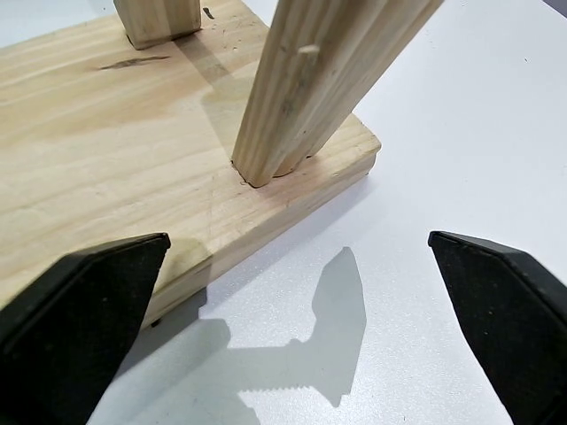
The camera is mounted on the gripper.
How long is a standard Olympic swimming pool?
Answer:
An Olympic swimming pool is 50 metres long.
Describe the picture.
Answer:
A pale wooden board with wooden posts standing on it rests on a white surface, with two black gripper fingers at the lower edges and a shadow between them.
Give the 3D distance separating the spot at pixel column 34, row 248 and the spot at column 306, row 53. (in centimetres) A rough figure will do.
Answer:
11 centimetres
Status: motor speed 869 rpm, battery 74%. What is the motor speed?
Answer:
The motor speed is 869 rpm.
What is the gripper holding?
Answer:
Nothing
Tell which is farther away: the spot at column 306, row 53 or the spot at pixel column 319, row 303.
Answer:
the spot at pixel column 319, row 303
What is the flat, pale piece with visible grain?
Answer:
It is a wooden board.
